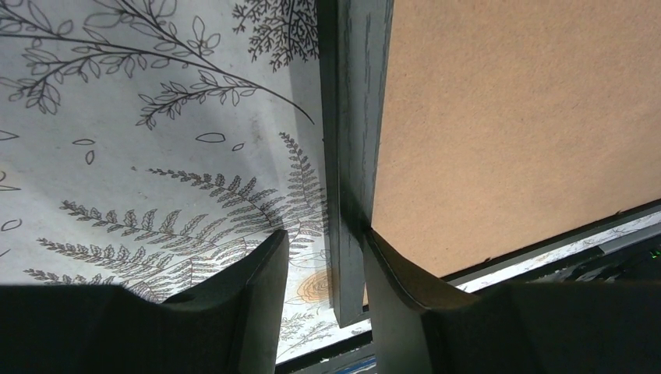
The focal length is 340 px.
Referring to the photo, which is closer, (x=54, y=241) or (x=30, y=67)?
(x=30, y=67)

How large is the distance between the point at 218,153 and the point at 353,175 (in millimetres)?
50

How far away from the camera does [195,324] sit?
4.6 cm

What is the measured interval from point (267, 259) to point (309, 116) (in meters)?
0.049

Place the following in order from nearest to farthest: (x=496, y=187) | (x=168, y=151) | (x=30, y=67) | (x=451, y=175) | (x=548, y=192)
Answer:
(x=30, y=67) < (x=168, y=151) < (x=451, y=175) < (x=496, y=187) < (x=548, y=192)

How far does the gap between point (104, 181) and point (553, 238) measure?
295mm

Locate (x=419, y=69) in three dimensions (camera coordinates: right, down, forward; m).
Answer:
(0.028, -0.039, 0.107)

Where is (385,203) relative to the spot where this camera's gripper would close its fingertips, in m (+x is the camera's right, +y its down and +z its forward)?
(0.026, -0.013, 0.004)

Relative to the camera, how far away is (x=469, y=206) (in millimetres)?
181

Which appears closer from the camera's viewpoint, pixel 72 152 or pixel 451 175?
pixel 72 152

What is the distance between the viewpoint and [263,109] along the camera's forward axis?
104 millimetres

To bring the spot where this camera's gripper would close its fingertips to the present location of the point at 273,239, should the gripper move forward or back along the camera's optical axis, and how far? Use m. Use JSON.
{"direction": "back", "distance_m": 0.022}

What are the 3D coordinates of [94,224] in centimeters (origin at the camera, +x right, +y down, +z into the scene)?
(-8.1, 1.1, 11.4)

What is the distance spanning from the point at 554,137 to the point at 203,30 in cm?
16.1

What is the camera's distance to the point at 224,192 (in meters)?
0.123

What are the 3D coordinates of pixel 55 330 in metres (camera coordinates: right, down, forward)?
(-0.026, 0.013, 0.031)

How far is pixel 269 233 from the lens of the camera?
0.150 metres

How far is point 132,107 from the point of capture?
9.0 centimetres

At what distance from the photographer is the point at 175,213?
122mm

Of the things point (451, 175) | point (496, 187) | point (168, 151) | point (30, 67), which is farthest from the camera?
point (496, 187)

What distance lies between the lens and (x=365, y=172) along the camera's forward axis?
130mm

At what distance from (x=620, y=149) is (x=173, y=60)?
234 mm

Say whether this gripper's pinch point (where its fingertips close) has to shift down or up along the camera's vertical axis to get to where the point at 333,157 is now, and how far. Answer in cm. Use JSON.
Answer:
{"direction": "up", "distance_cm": 3.1}

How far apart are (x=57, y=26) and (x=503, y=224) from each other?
8.83 inches

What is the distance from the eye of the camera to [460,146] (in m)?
0.143

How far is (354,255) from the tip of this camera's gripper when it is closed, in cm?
2.9
